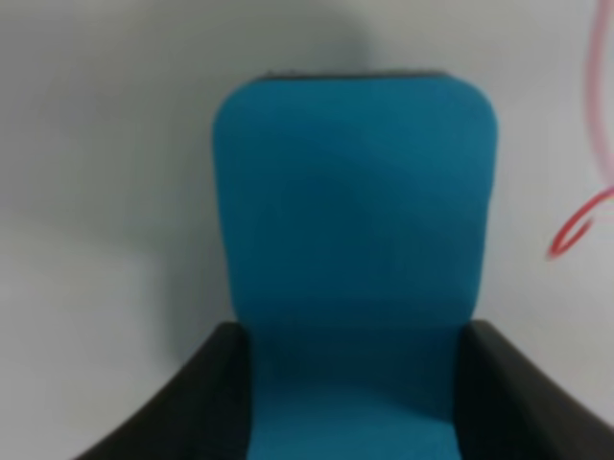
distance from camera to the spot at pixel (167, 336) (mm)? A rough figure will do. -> 151 millimetres
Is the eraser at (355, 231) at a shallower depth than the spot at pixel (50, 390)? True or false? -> true
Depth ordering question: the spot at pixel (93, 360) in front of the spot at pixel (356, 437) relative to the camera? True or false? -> false
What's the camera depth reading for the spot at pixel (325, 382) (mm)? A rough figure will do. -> 126 millimetres
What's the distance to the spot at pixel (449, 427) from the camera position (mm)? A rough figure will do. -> 129 millimetres
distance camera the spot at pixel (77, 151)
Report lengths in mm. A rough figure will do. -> 135 millimetres
